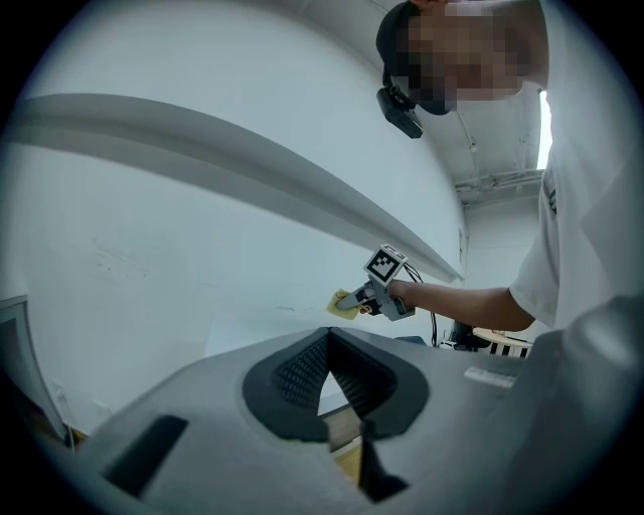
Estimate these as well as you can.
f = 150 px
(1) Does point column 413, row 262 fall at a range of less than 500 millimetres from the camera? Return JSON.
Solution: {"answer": false}
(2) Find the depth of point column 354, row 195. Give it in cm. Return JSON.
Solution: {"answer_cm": 62.0}
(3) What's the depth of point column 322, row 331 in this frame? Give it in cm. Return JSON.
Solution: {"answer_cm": 10.1}
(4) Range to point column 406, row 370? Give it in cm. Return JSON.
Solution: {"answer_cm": 5.4}
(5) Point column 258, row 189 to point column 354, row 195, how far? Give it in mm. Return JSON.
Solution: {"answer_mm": 393}
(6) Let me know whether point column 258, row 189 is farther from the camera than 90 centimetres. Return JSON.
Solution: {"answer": false}
